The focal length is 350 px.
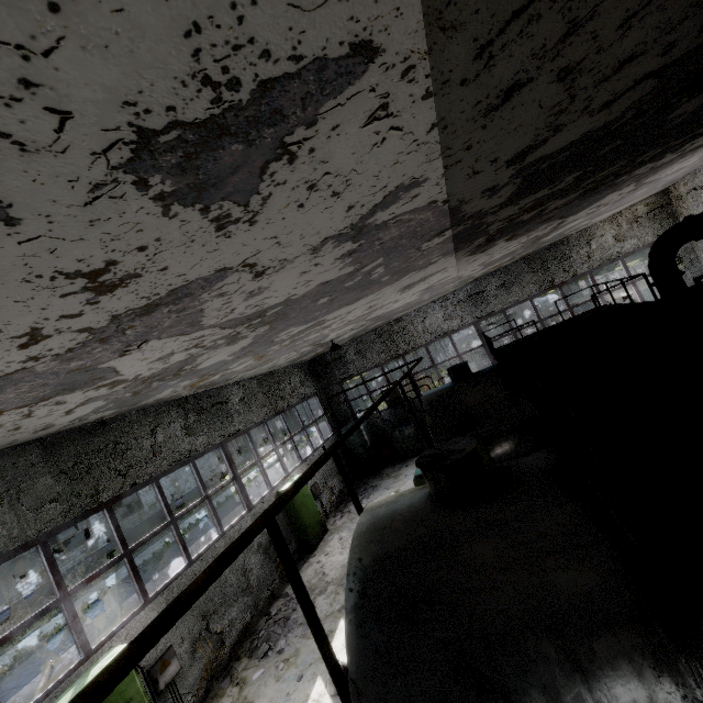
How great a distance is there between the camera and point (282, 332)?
311 inches

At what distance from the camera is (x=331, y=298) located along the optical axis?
6.67 metres

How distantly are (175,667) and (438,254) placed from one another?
10.6 meters

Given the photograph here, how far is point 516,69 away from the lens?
2344 millimetres

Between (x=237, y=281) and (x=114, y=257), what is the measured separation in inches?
57.4

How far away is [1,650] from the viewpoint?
17.1 metres

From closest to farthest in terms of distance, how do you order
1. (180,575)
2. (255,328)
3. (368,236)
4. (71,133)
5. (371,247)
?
(71,133), (368,236), (371,247), (255,328), (180,575)

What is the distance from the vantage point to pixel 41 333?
9.77 ft

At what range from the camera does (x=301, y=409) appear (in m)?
57.6

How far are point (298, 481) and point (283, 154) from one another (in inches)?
140

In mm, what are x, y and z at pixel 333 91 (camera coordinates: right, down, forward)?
(-95, -1358, 1837)

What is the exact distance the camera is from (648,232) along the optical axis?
593 inches

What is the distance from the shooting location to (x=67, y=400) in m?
5.43

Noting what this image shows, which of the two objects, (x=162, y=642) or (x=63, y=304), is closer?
(x=63, y=304)

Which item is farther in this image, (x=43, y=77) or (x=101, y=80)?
(x=101, y=80)

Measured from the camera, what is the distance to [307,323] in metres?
8.16

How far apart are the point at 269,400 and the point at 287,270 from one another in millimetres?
11716

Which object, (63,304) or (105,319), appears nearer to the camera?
(63,304)

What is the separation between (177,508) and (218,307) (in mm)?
32419

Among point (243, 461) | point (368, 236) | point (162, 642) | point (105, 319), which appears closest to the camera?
point (105, 319)

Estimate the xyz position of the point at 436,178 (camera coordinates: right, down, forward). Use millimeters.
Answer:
(842, -1711, 3477)

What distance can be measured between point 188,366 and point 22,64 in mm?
6310

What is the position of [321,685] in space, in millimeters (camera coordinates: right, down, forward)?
(-605, 6702, 7043)
